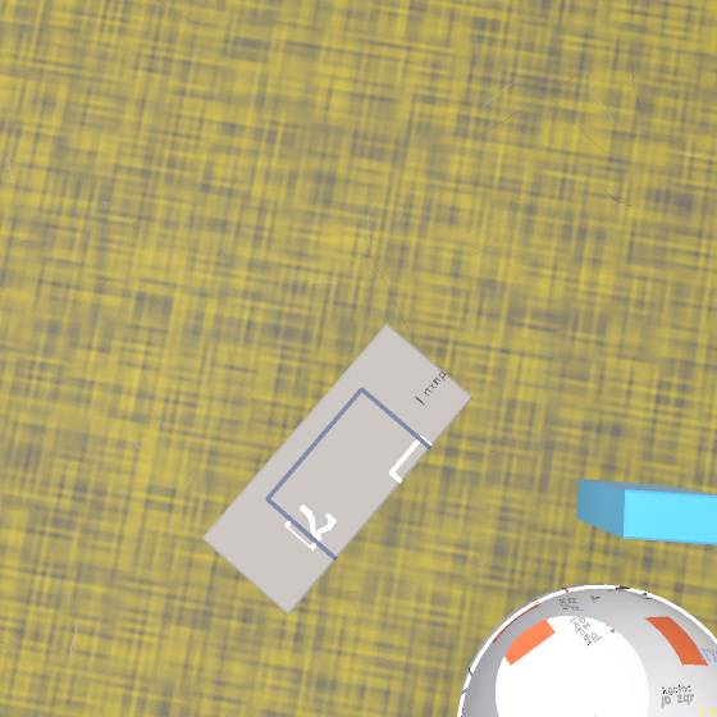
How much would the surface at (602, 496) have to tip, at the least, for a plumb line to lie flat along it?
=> 0°
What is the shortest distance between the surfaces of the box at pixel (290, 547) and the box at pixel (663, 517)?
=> 0.056 m
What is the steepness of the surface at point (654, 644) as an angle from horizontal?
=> 59°
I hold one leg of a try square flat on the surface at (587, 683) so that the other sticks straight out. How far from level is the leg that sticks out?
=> 90°
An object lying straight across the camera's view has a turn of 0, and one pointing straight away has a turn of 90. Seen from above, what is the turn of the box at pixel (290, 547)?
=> 49°
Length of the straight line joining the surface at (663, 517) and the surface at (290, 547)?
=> 0.125 m
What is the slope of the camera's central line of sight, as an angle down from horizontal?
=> 85°
